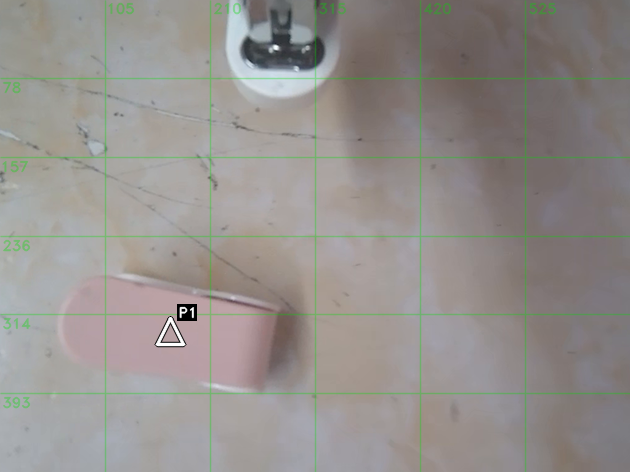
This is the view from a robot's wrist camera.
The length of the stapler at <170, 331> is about 62 millimetres.
